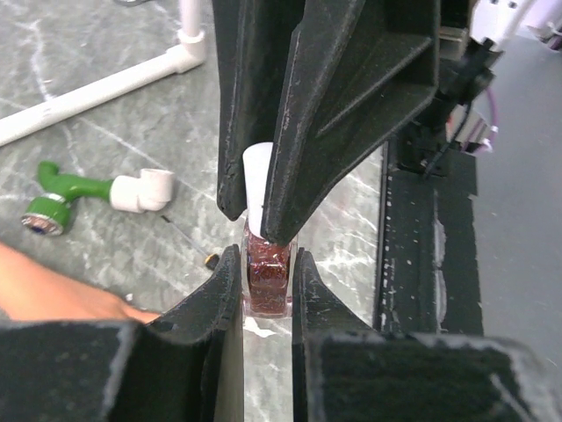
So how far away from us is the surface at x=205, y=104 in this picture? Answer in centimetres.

I'd say 51.2 centimetres.

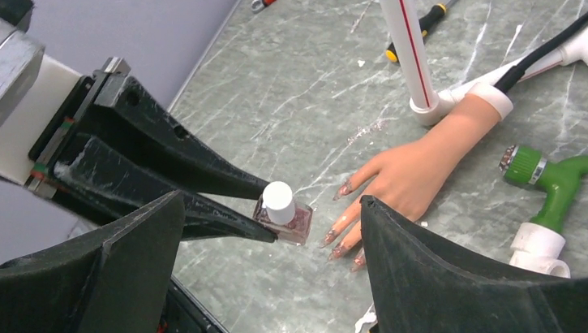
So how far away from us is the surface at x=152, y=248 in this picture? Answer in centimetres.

I'd say 11.3 centimetres.

